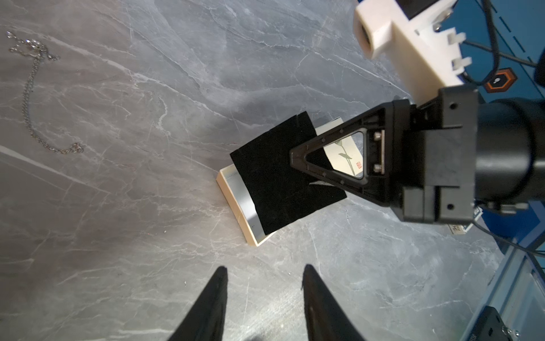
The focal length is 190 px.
1. With respect to the gripper, is the open cream box at x=233, y=189 located on the left or on the right?
left
2. What's the approach distance from the fingertips to the open cream box at x=233, y=189, in cm?
roughly 11.2 centimeters
